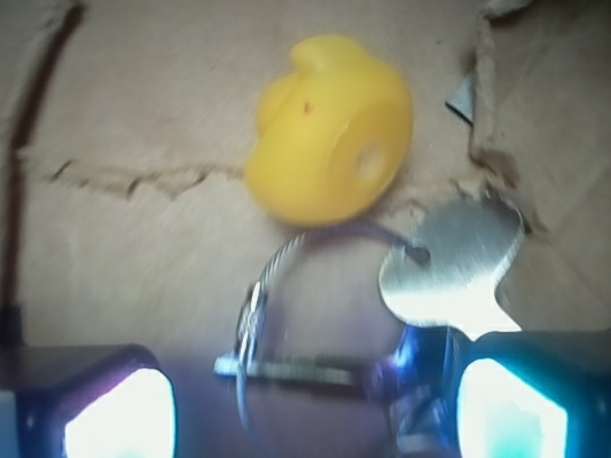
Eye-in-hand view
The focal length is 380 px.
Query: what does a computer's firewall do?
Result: blocks unwanted network traffic
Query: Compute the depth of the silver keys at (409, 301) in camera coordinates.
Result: about 80 mm
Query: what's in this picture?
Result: a yellow rubber toy and a bunch of keys on a wire ring lie on torn brown cardboard, with two glowing gripper fingers at the bottom edge.
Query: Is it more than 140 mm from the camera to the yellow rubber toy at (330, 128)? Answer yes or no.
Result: no
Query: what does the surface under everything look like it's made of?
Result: brown cardboard or thick paper
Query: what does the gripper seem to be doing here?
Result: it looks like it's reaching down to pick up the keys.
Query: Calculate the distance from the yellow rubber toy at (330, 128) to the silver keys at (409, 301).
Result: about 42 mm
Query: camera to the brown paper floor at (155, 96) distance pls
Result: about 85 mm
